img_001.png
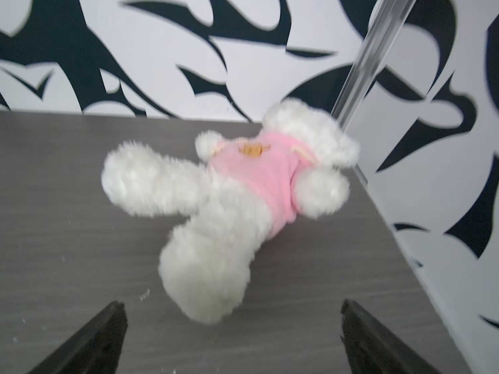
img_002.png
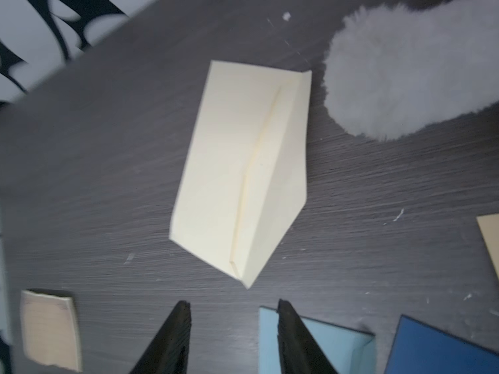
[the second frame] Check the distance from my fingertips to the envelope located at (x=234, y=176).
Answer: 178 millimeters
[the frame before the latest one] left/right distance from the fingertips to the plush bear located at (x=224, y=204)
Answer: 14 millimeters to the left
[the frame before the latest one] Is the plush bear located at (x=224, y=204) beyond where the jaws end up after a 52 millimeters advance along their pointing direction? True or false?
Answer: True
